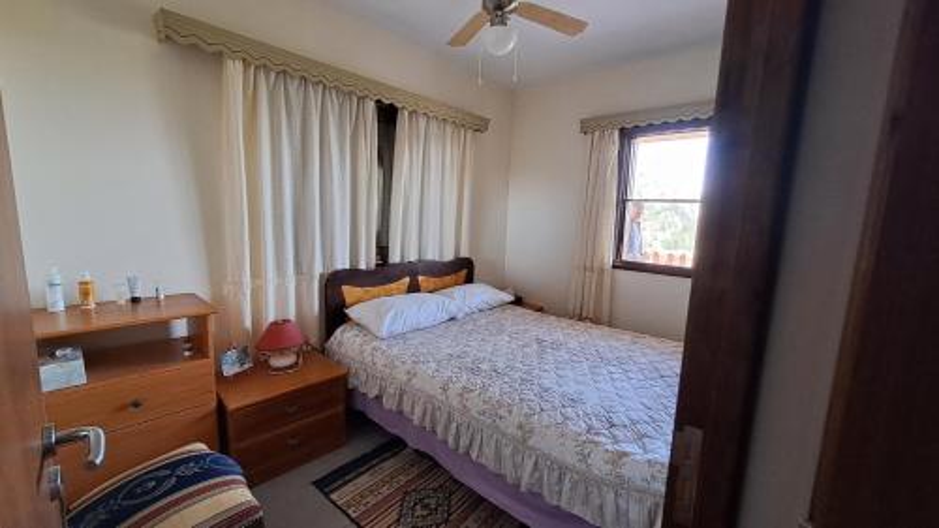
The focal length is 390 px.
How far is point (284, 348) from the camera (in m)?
2.191
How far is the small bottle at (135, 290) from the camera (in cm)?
184.9
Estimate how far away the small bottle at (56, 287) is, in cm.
165.2
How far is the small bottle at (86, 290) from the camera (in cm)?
171.4
